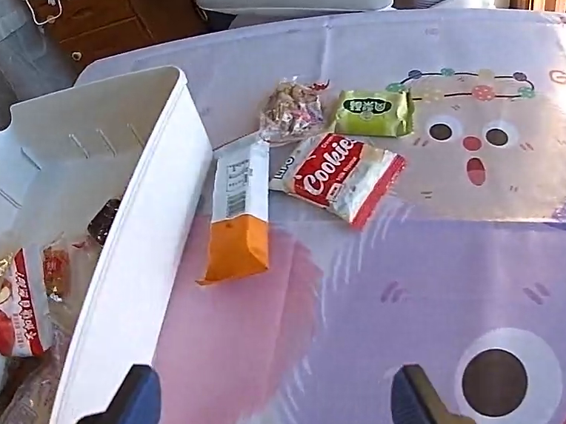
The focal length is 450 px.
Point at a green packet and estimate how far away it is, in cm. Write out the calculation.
Position in the image: (375, 113)
Endpoints: (335, 110), (412, 114)
Size in pixels = sqrt((412 - 335)^2 + (114 - 110)^2) = 77 px
True size: about 5.9 cm
Depth = focal length * true size / size in pixels = 450 * 5.9 / 77 = 34.5 cm
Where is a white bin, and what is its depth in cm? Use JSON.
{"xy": [126, 263], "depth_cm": 26.0}
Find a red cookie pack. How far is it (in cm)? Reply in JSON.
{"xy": [344, 178], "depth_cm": 30.8}
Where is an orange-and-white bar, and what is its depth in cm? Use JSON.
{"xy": [241, 212], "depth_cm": 30.5}
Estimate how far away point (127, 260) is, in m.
0.260
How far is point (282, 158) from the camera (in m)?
0.342
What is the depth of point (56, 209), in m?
0.406
